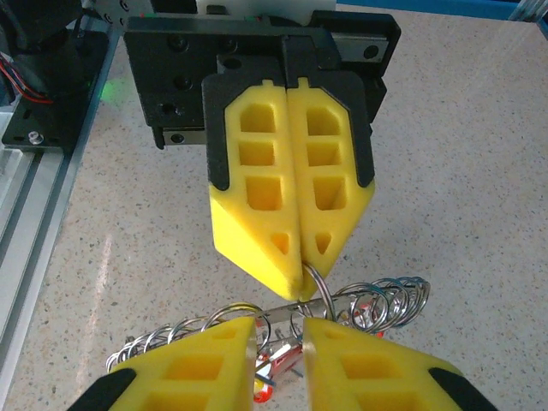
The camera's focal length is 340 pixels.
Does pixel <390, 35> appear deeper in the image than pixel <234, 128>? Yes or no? yes
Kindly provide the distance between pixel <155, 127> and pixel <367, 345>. approximately 0.118 meters
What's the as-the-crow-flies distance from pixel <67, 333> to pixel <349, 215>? approximately 0.283 meters
